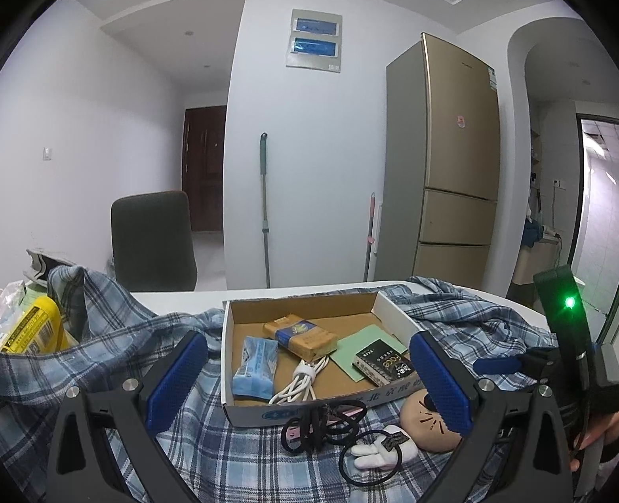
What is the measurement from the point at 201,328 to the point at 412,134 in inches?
47.33

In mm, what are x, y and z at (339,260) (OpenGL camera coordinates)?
(190, -56, -1536)

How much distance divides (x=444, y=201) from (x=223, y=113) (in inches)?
147.31

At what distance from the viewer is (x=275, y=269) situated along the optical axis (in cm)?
148.3

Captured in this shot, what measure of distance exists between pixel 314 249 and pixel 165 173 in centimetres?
281.4

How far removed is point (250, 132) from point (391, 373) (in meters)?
1.355

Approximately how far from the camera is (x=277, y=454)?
0.153 m

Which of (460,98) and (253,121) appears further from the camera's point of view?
(253,121)

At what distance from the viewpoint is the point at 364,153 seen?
136.4cm

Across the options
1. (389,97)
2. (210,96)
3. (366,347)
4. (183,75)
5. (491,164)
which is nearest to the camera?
(366,347)

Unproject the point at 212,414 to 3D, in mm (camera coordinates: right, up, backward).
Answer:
(-97, -161, -189)

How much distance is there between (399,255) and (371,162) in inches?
23.09

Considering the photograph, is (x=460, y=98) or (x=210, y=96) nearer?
(x=460, y=98)

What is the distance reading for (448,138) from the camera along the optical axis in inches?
35.14

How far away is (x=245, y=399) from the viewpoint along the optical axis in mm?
210

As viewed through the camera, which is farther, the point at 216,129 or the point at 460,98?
the point at 216,129

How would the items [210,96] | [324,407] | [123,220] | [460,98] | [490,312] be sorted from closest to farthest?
[324,407], [490,312], [123,220], [460,98], [210,96]

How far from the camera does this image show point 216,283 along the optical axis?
2.297m

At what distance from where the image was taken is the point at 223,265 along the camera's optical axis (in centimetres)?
276.7

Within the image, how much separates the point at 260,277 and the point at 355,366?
1.270m

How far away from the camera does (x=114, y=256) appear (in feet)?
2.621

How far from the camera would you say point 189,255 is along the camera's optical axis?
1043 mm

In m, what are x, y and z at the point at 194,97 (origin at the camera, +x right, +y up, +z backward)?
(-1.932, 2.632, -3.171)
